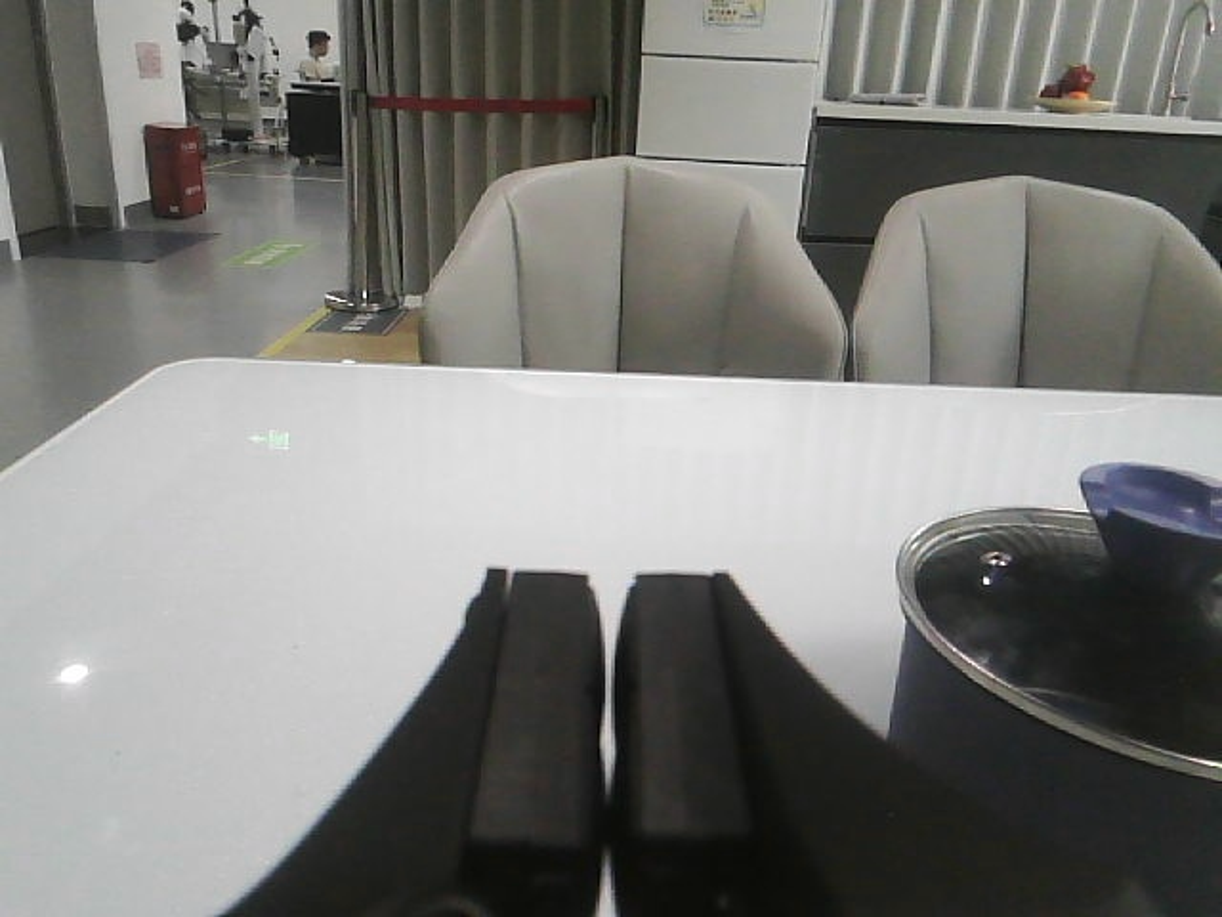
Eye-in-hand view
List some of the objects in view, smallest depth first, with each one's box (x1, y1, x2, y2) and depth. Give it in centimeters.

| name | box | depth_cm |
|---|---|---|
| black round container | [890, 510, 1222, 917] | 30.8 |
| blue bowl | [1079, 462, 1222, 592] | 30.9 |
| beige upholstered chair | [422, 157, 846, 378] | 113.8 |
| beige upholstered chair | [853, 176, 1222, 394] | 114.9 |

